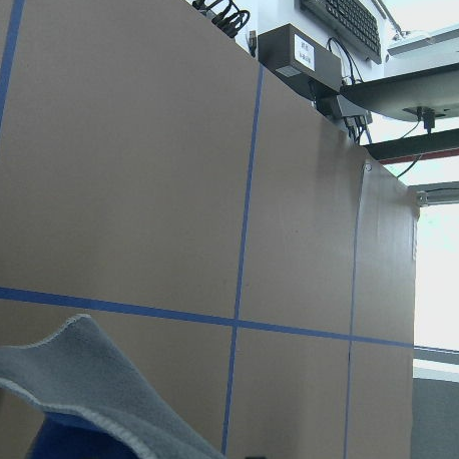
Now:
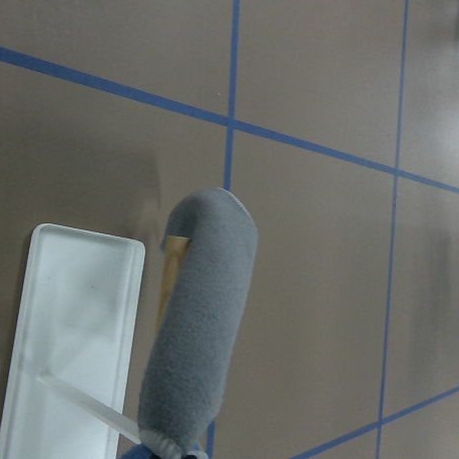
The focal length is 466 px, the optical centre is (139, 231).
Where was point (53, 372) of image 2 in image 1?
out of view
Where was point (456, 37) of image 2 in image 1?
[315, 174]
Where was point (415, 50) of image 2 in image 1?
[261, 190]
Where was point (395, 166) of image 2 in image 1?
[234, 317]
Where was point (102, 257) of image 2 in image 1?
out of view
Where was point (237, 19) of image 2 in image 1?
out of view
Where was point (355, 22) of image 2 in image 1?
[176, 163]
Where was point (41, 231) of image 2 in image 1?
out of view
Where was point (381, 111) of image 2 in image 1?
[212, 257]
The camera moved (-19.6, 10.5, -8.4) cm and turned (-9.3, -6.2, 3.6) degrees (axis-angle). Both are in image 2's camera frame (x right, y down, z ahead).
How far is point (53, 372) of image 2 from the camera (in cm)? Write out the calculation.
Same point in image 1: out of view, so can't triangulate
Estimated depth ≈ 37.3 cm
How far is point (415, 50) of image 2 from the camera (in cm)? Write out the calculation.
Same point in image 1: (261, 190)
Lens distortion: small
Corrected for the turn = (261, 190) rotated by (9.3, 6.2, -3.6) degrees = (316, 99)
Shift in x = 316 - 415 = -99 px
Pixels from centre = 316 - 139 = 177 px
Depth = (focal length × move right - pixels from centre × move ahead) / shift = (466 × (-19.6) - 177 × (-8.4)) / (-99) = (-9133.6 - (-1486.8)) / (-99) = -7646.8 / (-99) = 77.2 cm
